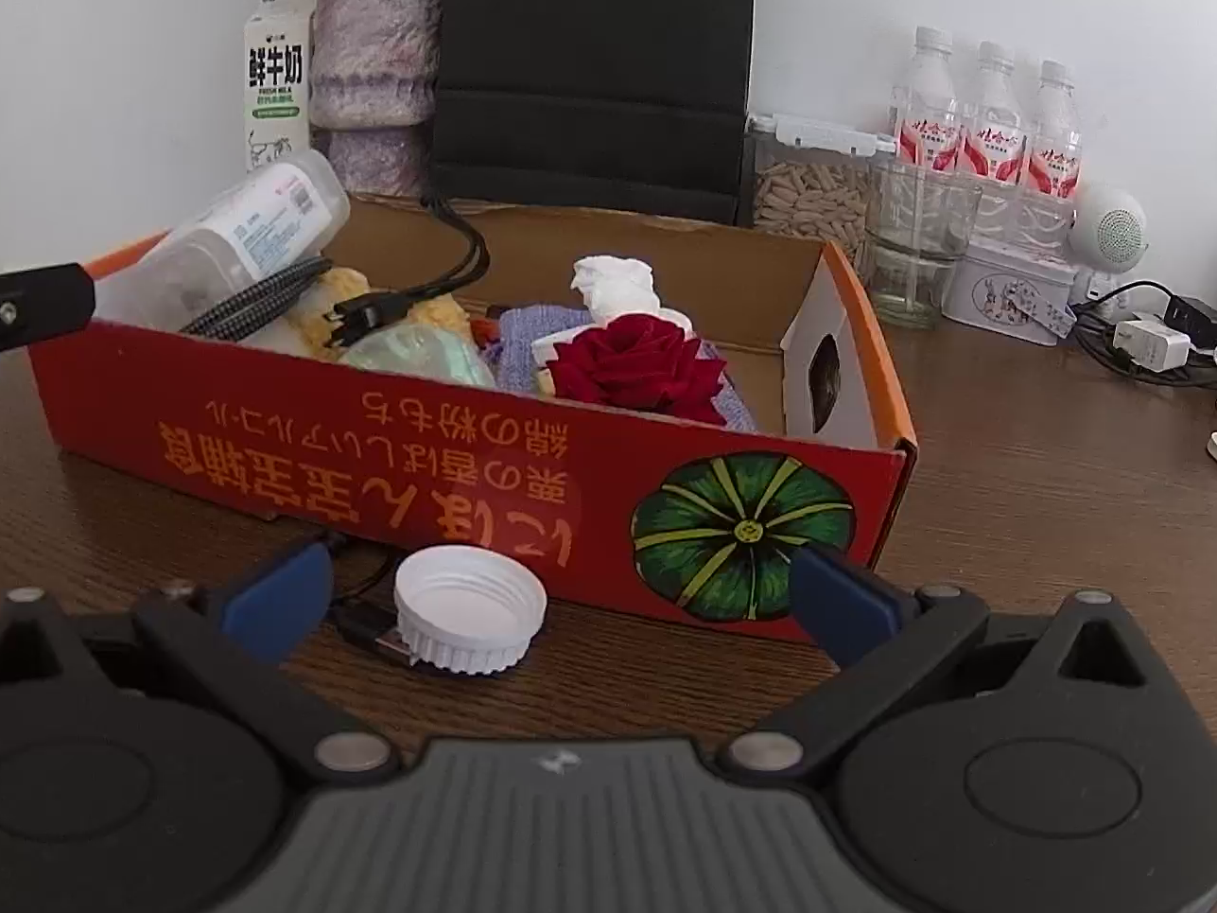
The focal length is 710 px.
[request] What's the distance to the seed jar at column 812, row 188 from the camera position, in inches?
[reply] 19.5 inches
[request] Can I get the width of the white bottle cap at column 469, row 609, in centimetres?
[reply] 4.0 centimetres
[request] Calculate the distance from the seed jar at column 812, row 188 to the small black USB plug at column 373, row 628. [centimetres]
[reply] 45.0 centimetres
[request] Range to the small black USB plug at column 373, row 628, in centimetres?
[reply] 18.2 centimetres
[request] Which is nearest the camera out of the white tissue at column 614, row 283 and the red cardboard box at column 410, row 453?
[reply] the red cardboard box
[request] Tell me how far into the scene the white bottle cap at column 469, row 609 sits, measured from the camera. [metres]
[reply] 0.176 metres
